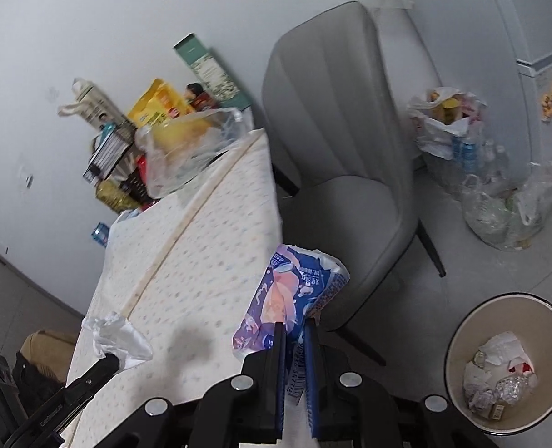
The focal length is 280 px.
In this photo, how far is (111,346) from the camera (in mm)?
201

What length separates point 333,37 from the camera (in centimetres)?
51.2

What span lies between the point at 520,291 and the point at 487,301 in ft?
1.624

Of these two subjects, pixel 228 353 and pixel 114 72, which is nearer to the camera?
pixel 228 353

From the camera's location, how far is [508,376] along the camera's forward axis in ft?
1.263

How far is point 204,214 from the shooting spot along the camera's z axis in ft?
1.577

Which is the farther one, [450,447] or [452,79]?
[452,79]

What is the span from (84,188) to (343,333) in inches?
50.20

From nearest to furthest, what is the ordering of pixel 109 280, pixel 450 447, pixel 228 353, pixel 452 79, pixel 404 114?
pixel 450 447, pixel 228 353, pixel 109 280, pixel 452 79, pixel 404 114

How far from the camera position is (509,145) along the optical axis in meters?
0.709

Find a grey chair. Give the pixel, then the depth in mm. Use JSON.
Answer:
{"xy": [337, 150], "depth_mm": 769}

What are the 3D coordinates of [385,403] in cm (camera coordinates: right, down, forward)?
(2.9, 4.7, 5.8)

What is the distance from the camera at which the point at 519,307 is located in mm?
336

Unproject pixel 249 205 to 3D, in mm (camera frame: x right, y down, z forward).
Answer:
(-38, -27, 395)

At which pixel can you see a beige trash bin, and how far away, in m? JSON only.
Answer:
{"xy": [510, 361], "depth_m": 0.400}

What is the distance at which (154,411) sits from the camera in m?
0.057

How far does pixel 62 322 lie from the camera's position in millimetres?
1500

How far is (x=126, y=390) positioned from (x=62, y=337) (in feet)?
2.125

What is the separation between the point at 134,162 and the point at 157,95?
0.300 metres
